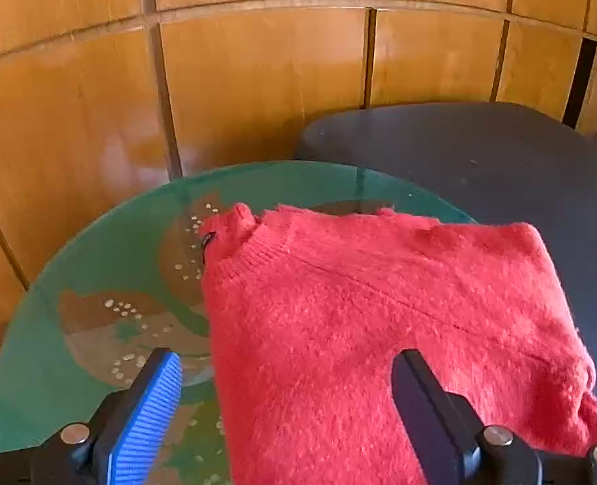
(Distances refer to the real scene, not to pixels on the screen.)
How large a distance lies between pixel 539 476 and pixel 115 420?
8.9 cm

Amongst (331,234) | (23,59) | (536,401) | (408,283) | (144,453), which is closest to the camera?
(144,453)

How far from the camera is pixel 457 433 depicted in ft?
0.238

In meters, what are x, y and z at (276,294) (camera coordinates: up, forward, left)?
(-0.031, 0.240, 0.013)

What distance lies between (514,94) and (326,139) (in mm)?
707

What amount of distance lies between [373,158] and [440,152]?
0.313 ft

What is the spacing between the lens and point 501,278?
236mm

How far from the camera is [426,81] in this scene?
79.7 centimetres

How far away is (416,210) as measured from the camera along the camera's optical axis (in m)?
0.407

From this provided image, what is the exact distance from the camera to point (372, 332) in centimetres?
21.3

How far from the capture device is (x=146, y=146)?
66.8 centimetres

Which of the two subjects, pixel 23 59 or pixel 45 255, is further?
pixel 45 255

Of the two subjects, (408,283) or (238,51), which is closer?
(408,283)

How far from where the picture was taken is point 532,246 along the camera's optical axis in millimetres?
256

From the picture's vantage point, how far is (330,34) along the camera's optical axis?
26.13 inches

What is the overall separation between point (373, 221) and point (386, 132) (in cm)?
27.5

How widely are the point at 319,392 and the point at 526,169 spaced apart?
45.2 centimetres

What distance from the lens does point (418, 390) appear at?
9.0 centimetres

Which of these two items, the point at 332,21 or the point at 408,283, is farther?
the point at 332,21

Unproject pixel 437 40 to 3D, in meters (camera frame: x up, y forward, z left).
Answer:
(0.428, 0.742, -0.299)

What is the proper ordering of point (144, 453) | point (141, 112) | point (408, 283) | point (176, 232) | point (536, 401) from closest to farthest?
point (144, 453), point (536, 401), point (408, 283), point (176, 232), point (141, 112)

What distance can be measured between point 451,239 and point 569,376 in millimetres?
136

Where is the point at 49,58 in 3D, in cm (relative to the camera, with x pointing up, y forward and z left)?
(29.4, 50.2, 39.4)
